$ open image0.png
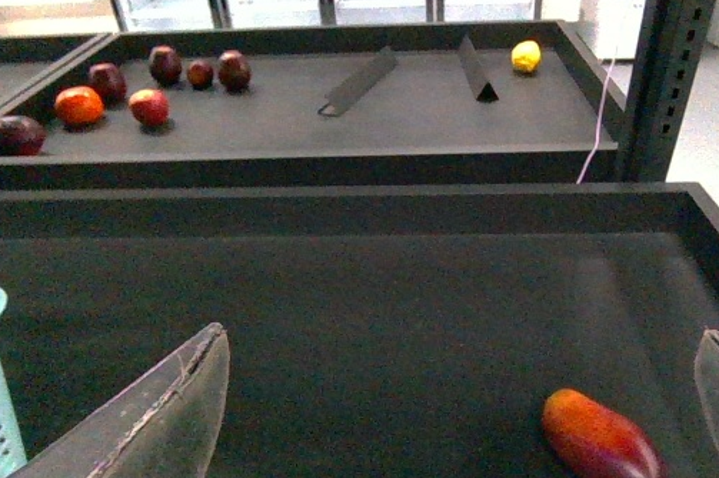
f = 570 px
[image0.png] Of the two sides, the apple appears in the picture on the left.
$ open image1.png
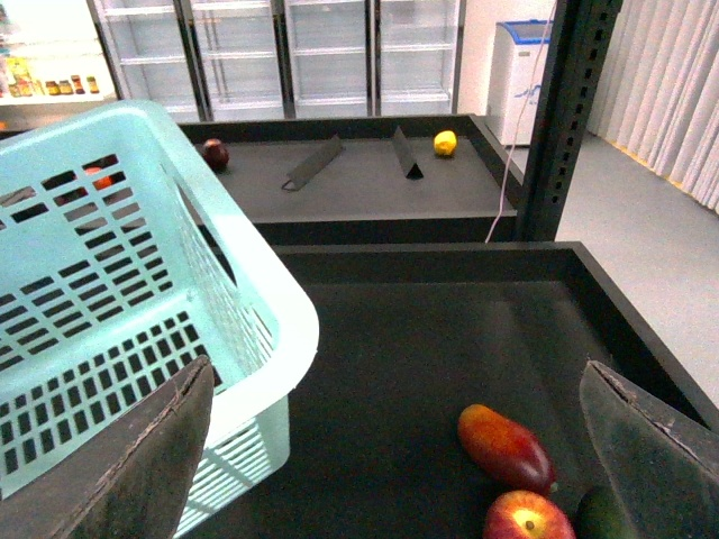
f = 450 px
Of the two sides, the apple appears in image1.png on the right.
